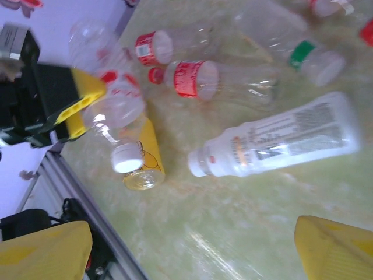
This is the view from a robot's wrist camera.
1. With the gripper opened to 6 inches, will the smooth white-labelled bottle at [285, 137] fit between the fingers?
Yes.
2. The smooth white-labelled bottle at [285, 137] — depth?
0.242 metres.
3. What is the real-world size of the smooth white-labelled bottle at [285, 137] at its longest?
0.197 metres.
